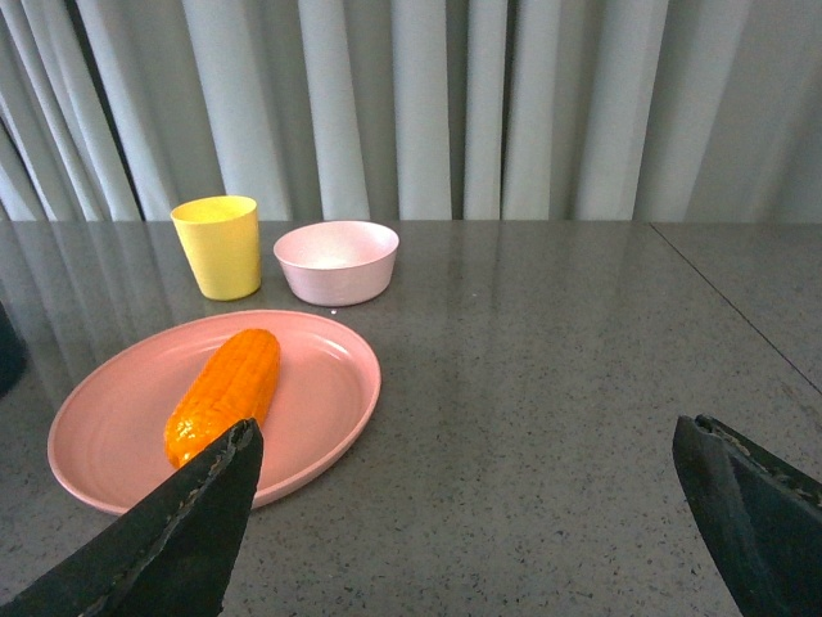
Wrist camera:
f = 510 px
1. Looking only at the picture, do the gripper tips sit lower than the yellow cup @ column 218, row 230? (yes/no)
yes
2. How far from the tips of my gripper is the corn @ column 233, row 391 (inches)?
9.0
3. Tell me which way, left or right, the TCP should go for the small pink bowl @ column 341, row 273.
left
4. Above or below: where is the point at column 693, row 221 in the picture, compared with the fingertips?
above
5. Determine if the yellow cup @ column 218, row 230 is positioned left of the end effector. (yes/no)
yes
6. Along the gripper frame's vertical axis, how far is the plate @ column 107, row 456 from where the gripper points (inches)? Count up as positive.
-6.3
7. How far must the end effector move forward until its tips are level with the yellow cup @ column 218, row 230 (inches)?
13.9
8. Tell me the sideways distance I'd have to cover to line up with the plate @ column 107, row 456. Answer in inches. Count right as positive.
-7.7
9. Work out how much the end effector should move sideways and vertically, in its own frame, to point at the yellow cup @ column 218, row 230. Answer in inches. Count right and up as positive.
-7.1, -3.6
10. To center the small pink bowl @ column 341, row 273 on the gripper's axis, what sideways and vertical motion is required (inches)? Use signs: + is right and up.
-2.8, -5.0
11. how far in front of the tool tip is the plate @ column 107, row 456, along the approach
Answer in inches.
5.8
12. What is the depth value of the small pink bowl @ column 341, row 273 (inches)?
17.9
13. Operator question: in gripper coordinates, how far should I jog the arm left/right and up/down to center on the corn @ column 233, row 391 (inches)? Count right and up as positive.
-4.5, -4.7
